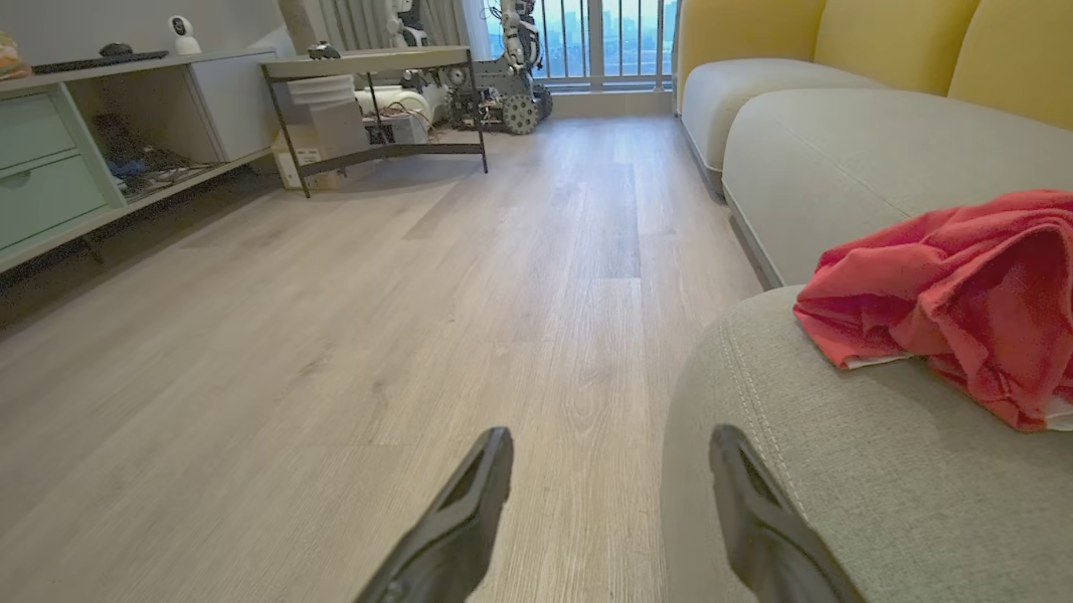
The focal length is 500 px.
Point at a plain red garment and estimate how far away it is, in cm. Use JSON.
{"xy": [1031, 291], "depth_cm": 21.0}
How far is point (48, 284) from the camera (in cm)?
140.2
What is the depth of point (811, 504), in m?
0.237
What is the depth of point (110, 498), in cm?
71.4
